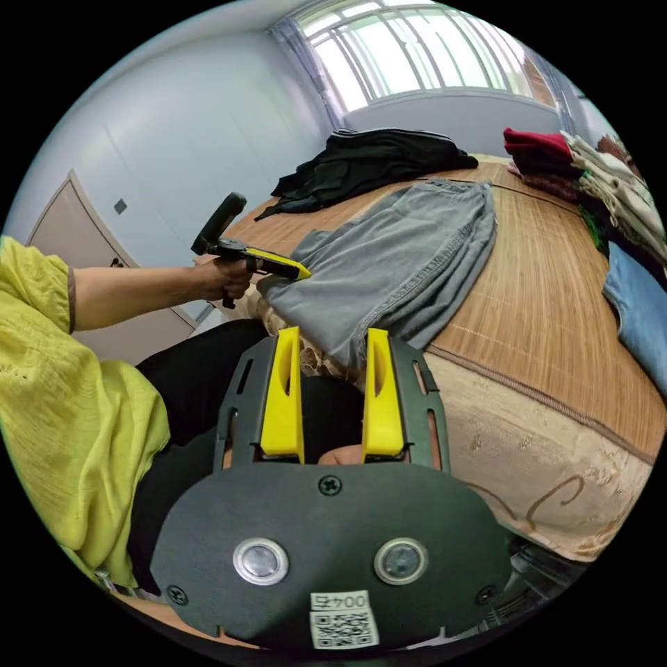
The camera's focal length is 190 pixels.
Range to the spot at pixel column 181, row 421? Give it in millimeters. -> 234 mm
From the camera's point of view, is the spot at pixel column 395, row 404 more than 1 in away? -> yes
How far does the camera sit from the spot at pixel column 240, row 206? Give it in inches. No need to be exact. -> 9 in
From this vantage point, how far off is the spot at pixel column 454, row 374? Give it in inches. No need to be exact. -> 6 in
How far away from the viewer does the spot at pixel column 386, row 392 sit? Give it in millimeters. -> 77 mm
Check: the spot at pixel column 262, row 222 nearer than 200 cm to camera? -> yes
